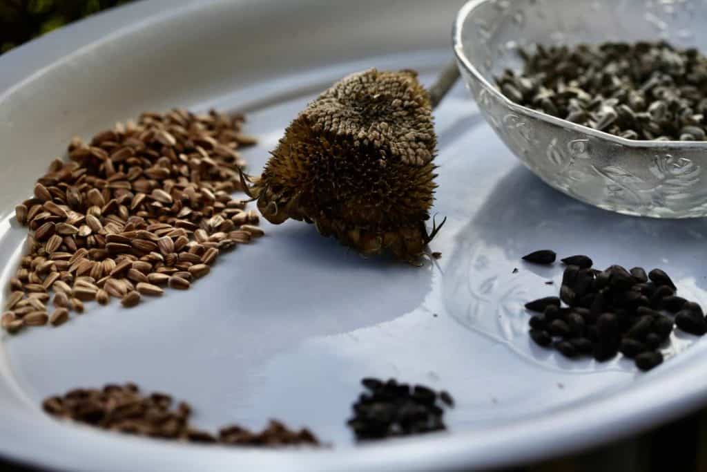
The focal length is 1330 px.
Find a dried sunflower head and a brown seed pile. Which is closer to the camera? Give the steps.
Dried sunflower head: pixel (357, 165), depth ≈ 53.0 cm
Brown seed pile: pixel (159, 417), depth ≈ 46.0 cm
Comparison: 46.0 < 53.0
Answer: brown seed pile
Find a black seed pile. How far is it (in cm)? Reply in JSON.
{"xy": [398, 410], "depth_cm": 46.9}
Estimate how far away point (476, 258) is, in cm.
56.3
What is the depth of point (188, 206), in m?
0.580
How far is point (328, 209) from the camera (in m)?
0.542
